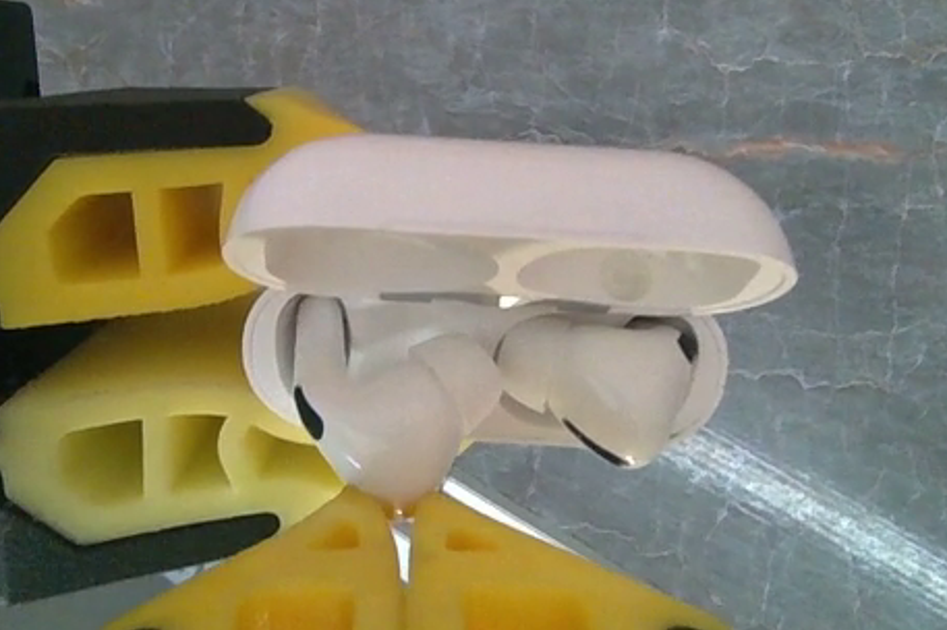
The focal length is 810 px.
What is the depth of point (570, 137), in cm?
32.0
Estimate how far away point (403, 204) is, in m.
0.078
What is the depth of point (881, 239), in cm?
27.7
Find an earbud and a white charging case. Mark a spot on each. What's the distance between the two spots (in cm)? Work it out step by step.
Earbud: at (616, 384), depth ≈ 9.1 cm
White charging case: at (432, 235), depth ≈ 8.0 cm
Difference in the image plane ≈ 2.7 cm
Depth difference = 9.1 - 8.0 = 1.1 cm
Straight-line distance = √(difference in the image plane² + depth difference²) = √(2.7² + 1.1²) = 2.9 cm
